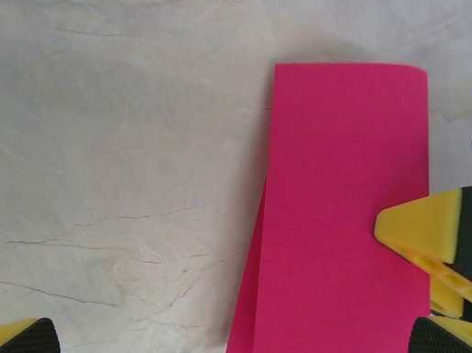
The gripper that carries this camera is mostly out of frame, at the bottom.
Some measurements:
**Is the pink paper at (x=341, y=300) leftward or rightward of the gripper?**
right

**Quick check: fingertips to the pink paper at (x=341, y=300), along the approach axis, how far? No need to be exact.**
about 74mm

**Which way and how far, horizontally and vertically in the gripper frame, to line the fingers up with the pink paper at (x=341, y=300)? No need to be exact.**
right: 56mm; down: 53mm

